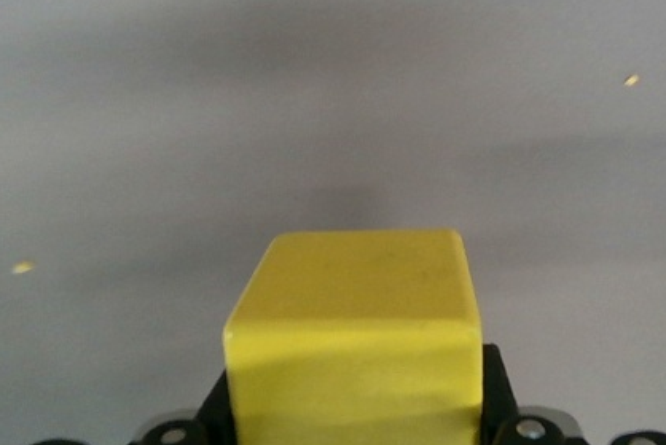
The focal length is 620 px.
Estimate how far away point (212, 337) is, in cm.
25.6
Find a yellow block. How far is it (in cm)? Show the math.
Location: (352, 338)
Opposite edges: (230, 379), (480, 379)
Apparent size = 480 − 230 = 250 px
Actual size ≈ 5.0 cm
Distance from the camera = focal length × actual size / apparent size = 620 × 5.0 / 250 = 12.4 cm
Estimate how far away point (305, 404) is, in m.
0.124
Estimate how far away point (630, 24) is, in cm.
20.9
